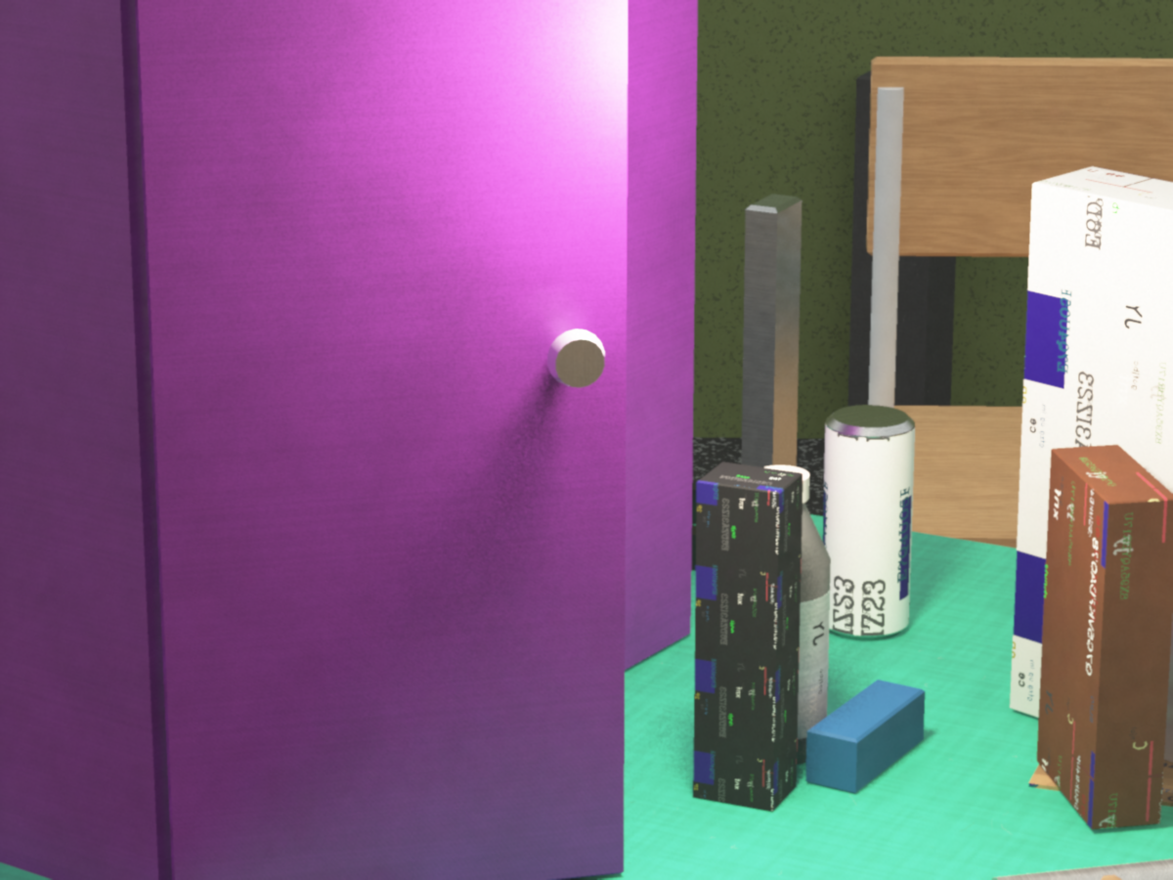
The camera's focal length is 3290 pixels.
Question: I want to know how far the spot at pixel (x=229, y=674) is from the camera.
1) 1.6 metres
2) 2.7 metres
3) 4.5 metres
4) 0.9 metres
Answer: 1

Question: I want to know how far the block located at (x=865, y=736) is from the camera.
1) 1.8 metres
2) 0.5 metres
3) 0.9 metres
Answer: 1

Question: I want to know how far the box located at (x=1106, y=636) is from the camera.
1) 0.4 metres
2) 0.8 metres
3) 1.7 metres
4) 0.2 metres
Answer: 3

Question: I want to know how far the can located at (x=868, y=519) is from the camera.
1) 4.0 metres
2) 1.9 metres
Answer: 2

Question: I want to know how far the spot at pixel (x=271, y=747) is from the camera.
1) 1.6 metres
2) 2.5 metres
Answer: 1

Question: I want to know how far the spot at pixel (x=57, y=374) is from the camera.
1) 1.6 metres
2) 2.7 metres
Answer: 1

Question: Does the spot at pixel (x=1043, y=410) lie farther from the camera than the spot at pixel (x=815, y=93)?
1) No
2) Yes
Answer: 1

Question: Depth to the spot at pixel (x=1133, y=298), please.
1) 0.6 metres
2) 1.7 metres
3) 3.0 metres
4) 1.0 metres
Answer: 2

